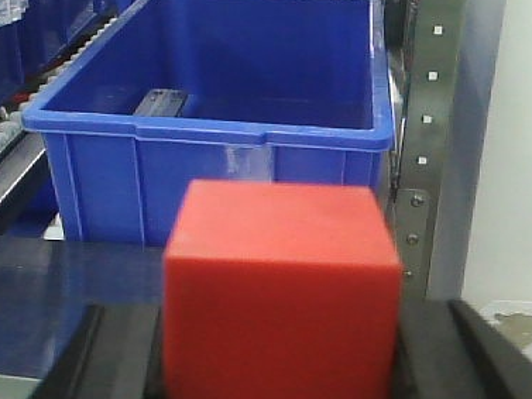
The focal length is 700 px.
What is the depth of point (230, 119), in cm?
101.0
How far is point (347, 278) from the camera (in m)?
0.09
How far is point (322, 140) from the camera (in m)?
0.62
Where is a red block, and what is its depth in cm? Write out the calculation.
Position in the image: (284, 272)
Edge pixels: (164, 315), (396, 323)
Span in pixels = sqrt((396 - 164)**2 + (323 - 315)**2) = 232 px
Physical span ~ 3.2 cm
Depth = focal length * physical span / span in pixels = 700 * 3.2 / 232 = 9.7 cm
